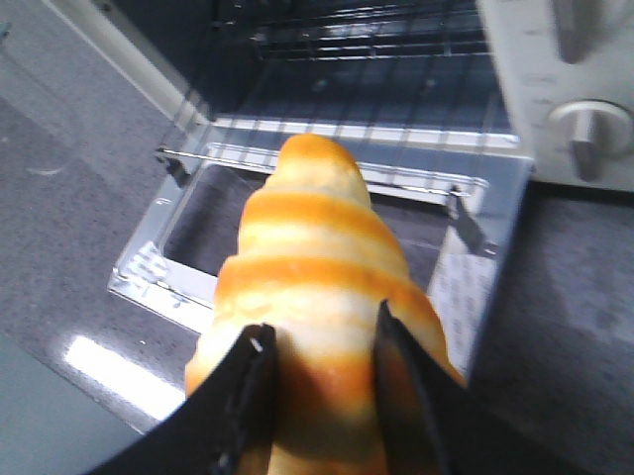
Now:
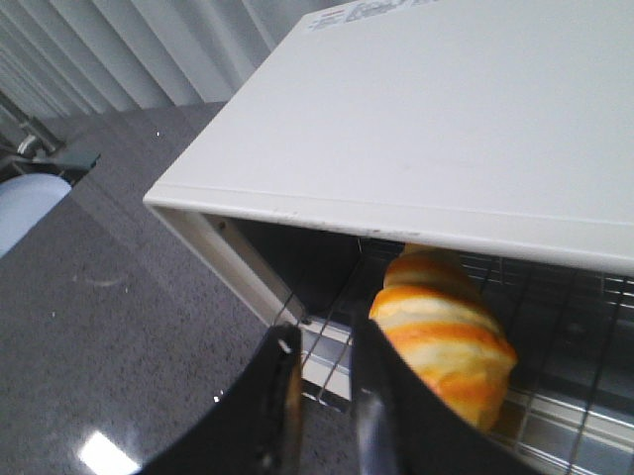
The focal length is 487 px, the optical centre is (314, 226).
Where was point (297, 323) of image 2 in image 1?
[204, 119]
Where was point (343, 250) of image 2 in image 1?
[242, 54]
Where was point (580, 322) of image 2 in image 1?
[435, 76]
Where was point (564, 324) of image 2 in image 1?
[423, 81]
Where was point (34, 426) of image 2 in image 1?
out of view
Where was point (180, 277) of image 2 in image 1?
[105, 119]
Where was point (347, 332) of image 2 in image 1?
[248, 122]
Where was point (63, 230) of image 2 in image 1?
out of view
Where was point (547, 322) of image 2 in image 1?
[410, 82]
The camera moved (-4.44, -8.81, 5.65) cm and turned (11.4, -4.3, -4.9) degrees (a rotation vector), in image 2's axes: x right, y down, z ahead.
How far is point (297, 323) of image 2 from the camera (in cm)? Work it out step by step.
Match in image 1: (204, 119)
Lens distortion: small
Without the rotation = (204, 119) rotated by (-11.4, 4.3, 4.9) degrees = (249, 211)
Shift in y = 211 − 323 = -112 px
Pixels from centre = 211 − 226 = -15 px
Depth = (focal length × move down − pixels from centre × move ahead) / shift = (487 × (-8.81) − (-15) × 5.65) / (-112) = (-4290.47 − (-84.75)) / (-112) = -4205.72 / (-112) = 37.6 cm
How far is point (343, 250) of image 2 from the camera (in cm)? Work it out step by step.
Match in image 1: (242, 54)
Lens distortion: small
Without the rotation = (242, 54) rotated by (-11.4, 4.3, 4.9) degrees = (292, 154)
Shift in y = 154 − 250 = -96 px
Pixels from centre = 154 − 226 = -72 px
Depth = (focal length × move down − pixels from centre × move ahead) / shift = (487 × (-8.81) − (-72) × 5.65) / (-96) = (-4290.47 − (-406.8)) / (-96) = -3883.67 / (-96) = 40.5 cm
